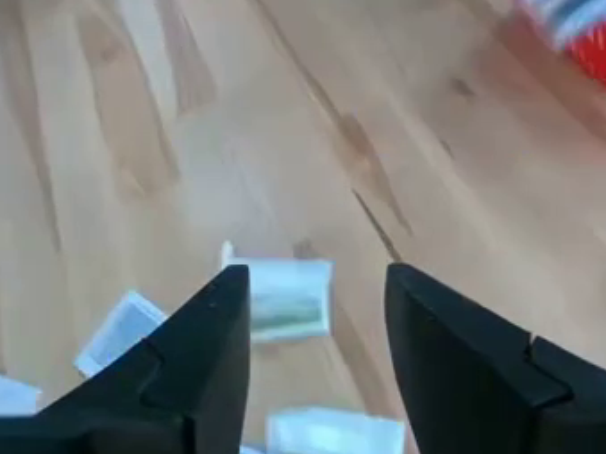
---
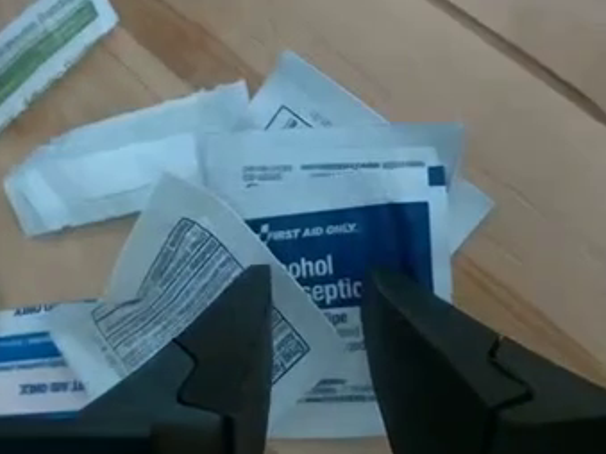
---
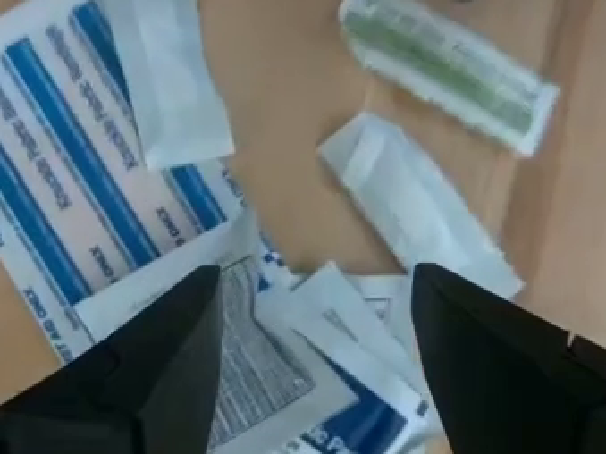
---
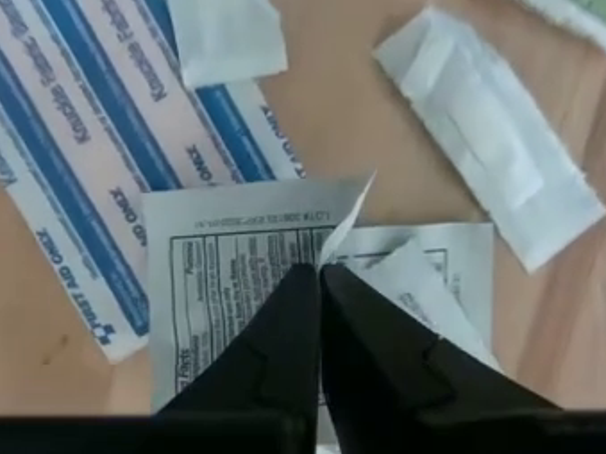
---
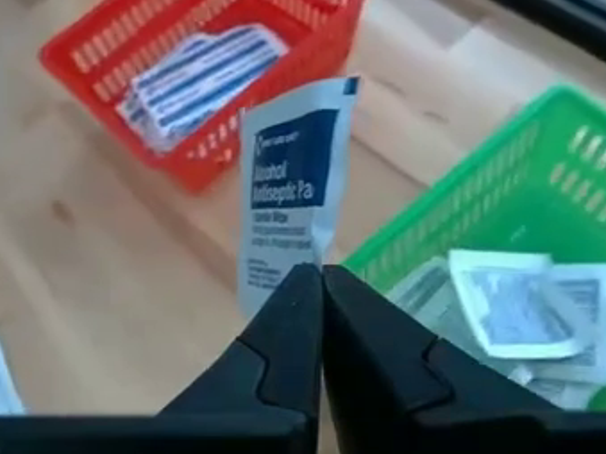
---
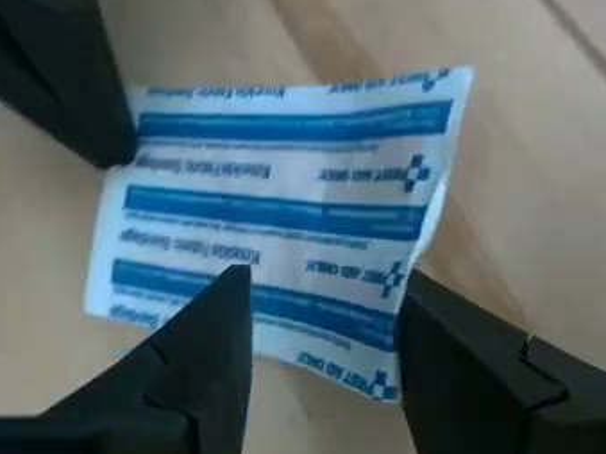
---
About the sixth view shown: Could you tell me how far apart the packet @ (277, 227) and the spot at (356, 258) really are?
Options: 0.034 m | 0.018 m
0.018 m

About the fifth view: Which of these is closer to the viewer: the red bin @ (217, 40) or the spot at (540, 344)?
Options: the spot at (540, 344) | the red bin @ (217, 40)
the spot at (540, 344)

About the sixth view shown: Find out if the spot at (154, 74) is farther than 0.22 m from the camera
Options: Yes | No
No

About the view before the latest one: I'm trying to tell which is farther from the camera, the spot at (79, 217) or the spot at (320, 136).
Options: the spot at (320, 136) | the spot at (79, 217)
the spot at (79, 217)

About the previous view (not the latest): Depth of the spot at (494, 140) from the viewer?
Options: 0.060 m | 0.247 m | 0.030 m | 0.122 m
0.247 m

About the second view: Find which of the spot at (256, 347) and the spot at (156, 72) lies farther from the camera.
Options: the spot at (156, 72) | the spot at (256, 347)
the spot at (156, 72)

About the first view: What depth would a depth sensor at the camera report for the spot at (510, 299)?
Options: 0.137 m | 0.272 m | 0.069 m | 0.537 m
0.272 m

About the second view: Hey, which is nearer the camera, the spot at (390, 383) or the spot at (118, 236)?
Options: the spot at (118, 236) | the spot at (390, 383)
the spot at (390, 383)

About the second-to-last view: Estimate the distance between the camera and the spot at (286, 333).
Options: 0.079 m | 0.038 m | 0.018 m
0.079 m

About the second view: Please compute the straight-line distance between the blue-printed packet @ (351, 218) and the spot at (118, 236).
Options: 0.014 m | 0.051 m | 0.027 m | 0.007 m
0.051 m

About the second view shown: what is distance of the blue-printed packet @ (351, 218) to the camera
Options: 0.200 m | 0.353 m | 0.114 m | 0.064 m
0.114 m

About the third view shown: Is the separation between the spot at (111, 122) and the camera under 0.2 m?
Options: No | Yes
Yes

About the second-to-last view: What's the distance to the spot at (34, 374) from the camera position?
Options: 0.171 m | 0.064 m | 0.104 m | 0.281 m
0.281 m

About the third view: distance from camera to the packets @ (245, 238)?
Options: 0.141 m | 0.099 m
0.141 m

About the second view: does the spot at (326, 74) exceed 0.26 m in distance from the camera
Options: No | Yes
No

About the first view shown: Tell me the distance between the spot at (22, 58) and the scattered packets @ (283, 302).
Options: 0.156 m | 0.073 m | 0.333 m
0.333 m

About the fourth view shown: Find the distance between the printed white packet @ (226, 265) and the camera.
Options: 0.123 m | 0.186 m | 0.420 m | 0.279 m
0.123 m

